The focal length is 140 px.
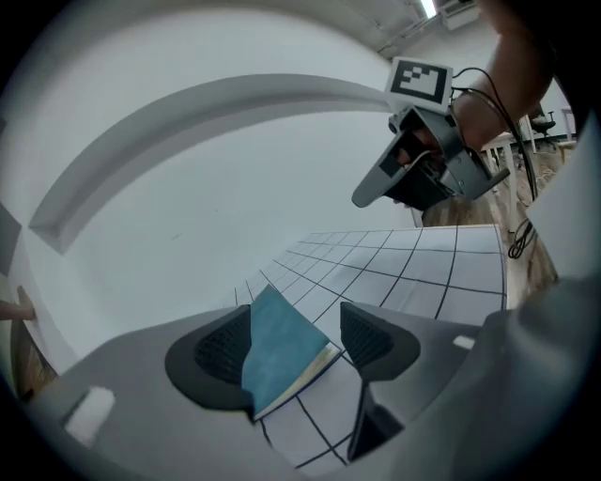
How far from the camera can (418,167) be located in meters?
0.132

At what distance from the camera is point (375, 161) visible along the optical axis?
91.3cm

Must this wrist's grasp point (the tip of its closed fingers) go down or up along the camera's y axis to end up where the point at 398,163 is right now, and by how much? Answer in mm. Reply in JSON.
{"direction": "up", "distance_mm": 134}

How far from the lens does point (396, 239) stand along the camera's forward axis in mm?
259

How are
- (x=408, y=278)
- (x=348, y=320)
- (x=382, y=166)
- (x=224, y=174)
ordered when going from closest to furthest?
(x=348, y=320) < (x=382, y=166) < (x=408, y=278) < (x=224, y=174)

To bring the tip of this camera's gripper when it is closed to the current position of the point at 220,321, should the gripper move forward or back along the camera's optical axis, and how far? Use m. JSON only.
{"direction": "back", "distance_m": 0.051}

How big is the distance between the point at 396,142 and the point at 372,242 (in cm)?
22.7

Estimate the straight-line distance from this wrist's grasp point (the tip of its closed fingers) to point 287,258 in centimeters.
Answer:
38.6

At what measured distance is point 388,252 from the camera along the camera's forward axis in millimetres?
242

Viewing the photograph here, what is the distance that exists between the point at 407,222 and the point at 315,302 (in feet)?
4.488

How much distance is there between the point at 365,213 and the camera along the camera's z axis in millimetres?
837

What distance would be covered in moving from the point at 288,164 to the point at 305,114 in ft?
1.209

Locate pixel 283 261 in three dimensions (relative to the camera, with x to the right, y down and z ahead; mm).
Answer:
(-58, 79, 488)

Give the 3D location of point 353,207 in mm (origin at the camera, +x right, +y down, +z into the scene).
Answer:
(312, -186, 783)

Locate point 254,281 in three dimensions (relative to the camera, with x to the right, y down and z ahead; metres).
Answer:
(-0.159, 0.147, 0.468)

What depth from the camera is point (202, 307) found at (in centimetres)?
44.0

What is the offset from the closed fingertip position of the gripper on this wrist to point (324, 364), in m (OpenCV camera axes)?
(0.019, 0.084, 0.015)

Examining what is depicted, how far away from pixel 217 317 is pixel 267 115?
0.797m

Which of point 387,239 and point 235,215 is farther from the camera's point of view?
point 235,215

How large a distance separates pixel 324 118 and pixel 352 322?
3.264ft

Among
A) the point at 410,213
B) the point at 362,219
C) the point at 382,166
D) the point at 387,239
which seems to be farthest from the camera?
the point at 410,213

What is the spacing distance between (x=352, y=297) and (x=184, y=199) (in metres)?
0.581

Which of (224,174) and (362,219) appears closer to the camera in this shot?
(224,174)

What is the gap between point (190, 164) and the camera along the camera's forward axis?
0.412m

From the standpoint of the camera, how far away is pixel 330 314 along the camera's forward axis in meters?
0.195

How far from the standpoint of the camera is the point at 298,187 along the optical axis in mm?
617

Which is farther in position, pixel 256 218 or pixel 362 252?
pixel 256 218
